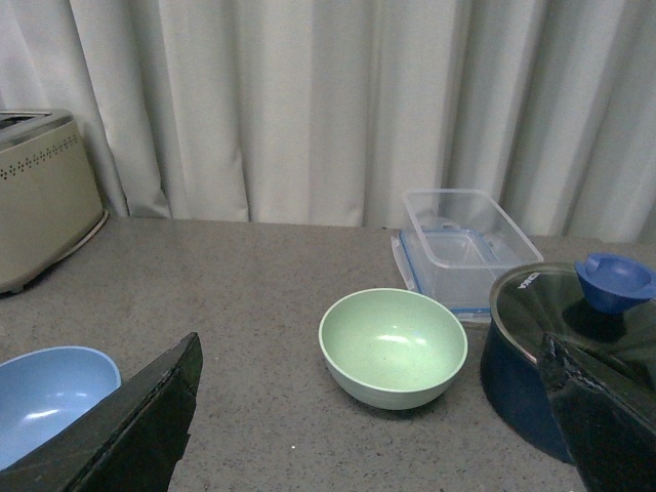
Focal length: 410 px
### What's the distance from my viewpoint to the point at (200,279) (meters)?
0.561

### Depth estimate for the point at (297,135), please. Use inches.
24.1

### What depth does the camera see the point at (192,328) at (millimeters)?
472

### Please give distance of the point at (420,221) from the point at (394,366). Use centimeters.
31.2

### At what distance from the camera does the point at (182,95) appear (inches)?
22.9

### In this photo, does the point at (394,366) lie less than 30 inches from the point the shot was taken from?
Yep.

